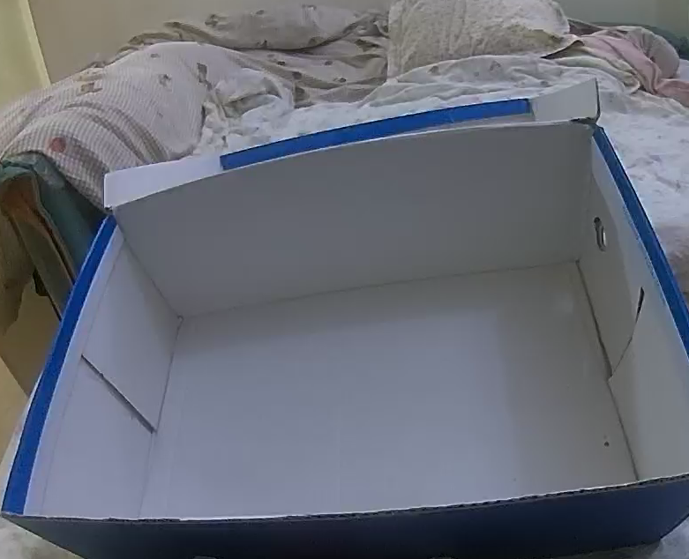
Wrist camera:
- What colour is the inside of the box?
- White
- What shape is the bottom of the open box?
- The bottom of the box is rectangular.
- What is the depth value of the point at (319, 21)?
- About 153.9 cm
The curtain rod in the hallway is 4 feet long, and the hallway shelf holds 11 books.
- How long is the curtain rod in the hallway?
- The curtain rod in the hallway is 4 feet long.
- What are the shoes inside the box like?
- There are no shoes; the box is empty.
